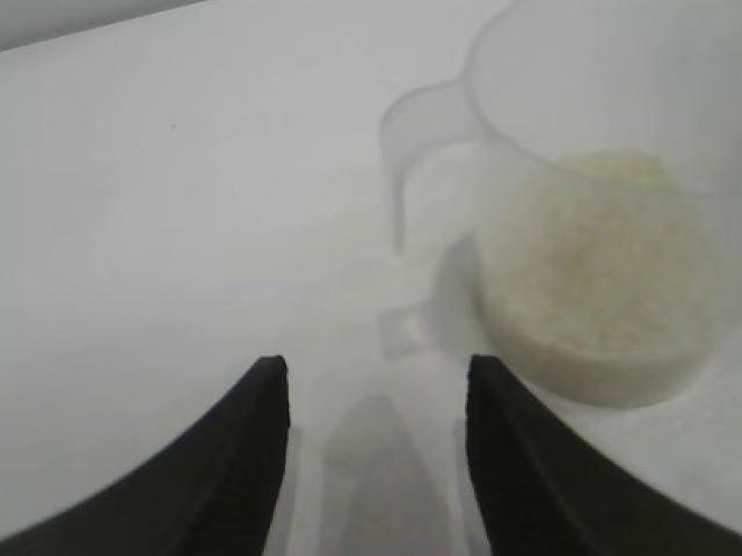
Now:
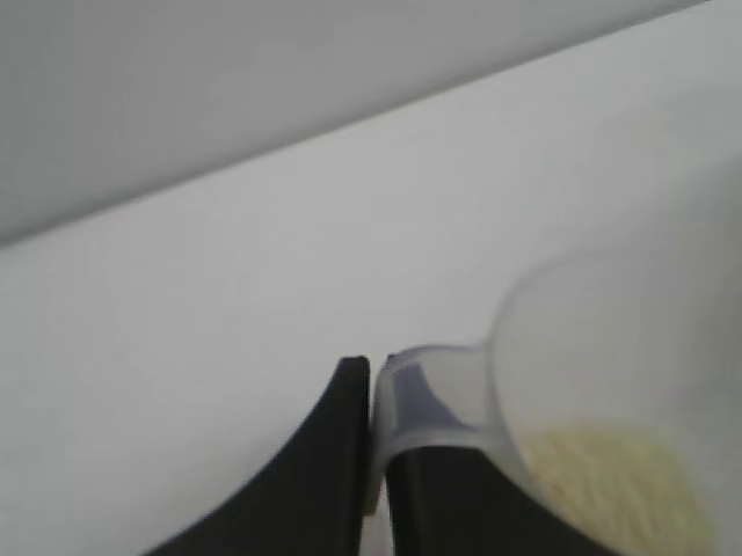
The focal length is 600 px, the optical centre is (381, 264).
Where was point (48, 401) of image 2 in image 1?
[111, 159]
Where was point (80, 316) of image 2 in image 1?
[139, 93]
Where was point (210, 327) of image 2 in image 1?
[266, 110]
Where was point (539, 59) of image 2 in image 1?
out of view
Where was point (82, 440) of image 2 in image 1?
[146, 192]
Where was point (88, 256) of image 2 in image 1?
[144, 42]
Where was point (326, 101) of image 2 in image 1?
out of view
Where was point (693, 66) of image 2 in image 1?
out of view
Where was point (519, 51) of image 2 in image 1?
out of view
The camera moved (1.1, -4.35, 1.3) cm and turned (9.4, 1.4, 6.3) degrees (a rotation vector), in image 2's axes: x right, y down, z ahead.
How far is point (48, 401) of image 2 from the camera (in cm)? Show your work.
Same point in image 1: (111, 159)
Lens distortion: small
Corrected for the turn = (111, 159) rotated by (-9.4, -1.4, -6.3) degrees = (92, 289)
Disparity in y = 289 - 401 = -112 px
Pixels from centre = 289 - 264 = 25 px
Depth = (focal length * move down - pixels from centre * move ahead) / disparity = (600 * (-4.35) - 25 * 1.3) / (-112) = (-2610 - 32.5) / (-112) = -2642.5 / (-112) = 23.6 cm
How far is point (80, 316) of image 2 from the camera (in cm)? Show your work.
Same point in image 1: (139, 93)
Lens distortion: small
Corrected for the turn = (139, 93) rotated by (-9.4, -1.4, -6.3) degrees = (117, 222)
Disparity in y = 222 - 316 = -94 px
Pixels from centre = 222 - 264 = -42 px
Depth = (focal length * move down - pixels from centre * move ahead) / disparity = (600 * (-4.35) - (-42) * 1.3) / (-94) = (-2610 - (-54.6)) / (-94) = -2555.4 / (-94) = 27.2 cm
